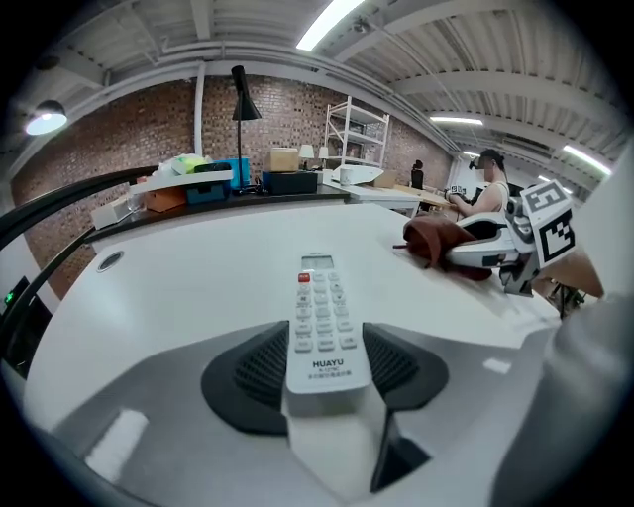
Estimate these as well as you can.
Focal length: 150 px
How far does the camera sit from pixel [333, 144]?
around 252.4 centimeters
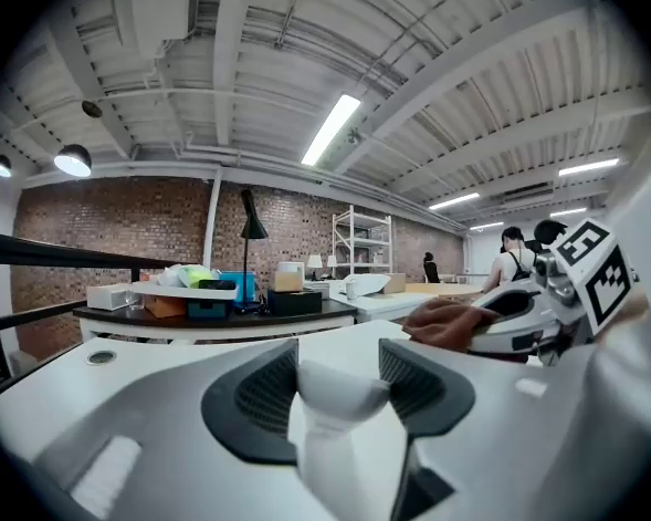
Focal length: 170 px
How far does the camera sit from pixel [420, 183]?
around 293.8 centimeters
